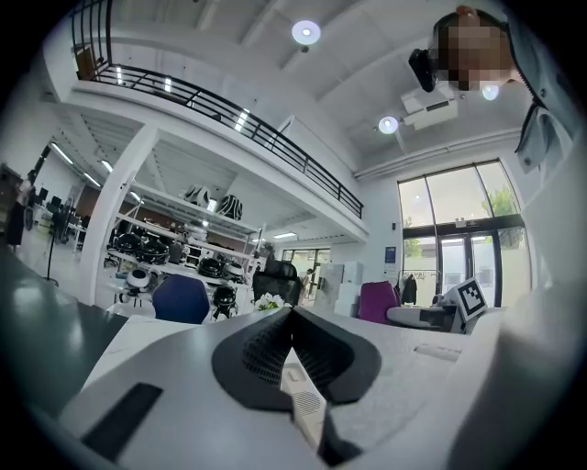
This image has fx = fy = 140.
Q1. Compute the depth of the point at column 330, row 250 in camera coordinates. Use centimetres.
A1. 466.8

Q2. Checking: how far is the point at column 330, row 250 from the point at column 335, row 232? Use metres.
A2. 0.705

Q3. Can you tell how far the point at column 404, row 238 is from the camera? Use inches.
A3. 126.9

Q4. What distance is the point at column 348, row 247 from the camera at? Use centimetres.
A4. 420.7

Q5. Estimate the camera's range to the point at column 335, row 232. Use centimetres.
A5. 429.0

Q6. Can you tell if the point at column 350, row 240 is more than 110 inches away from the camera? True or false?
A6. true

